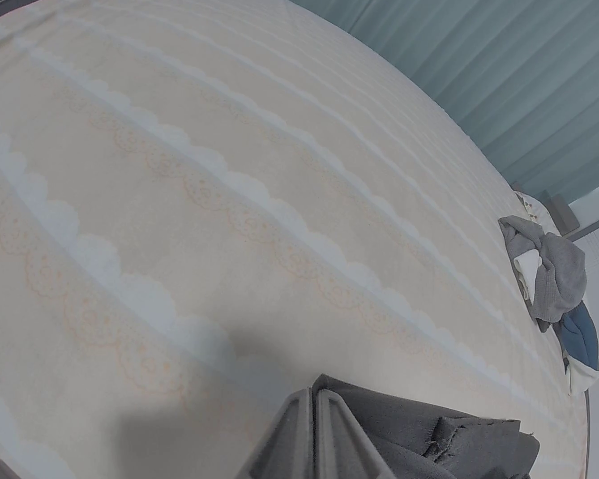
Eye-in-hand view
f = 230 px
camera proximity point (203, 158) vs point (196, 476): point (196, 476)
viewer distance to point (135, 280) (centimetres): 8.2
nearest pick (point (464, 310), point (157, 164)): point (157, 164)
sensor-to-point (149, 364) distance (centimetres): 6.8
camera depth of point (230, 87) (centimetres): 18.1
